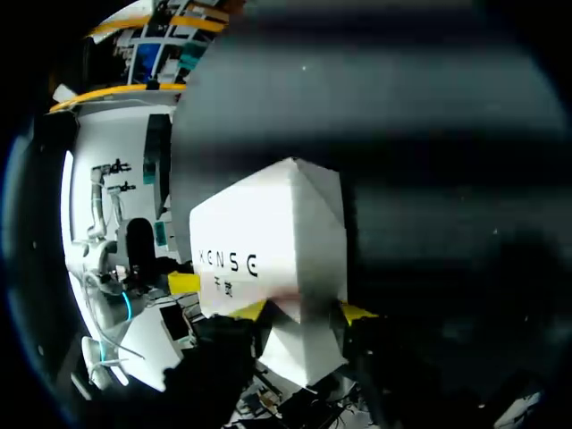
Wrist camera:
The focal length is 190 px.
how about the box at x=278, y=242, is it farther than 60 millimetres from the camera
yes
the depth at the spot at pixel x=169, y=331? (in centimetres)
around 128.3 centimetres
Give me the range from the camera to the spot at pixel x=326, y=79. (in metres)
around 0.107 metres
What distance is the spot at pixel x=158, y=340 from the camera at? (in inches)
around 80.7 inches
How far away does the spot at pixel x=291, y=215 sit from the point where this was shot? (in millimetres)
around 89 millimetres
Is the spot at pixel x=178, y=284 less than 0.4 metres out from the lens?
yes
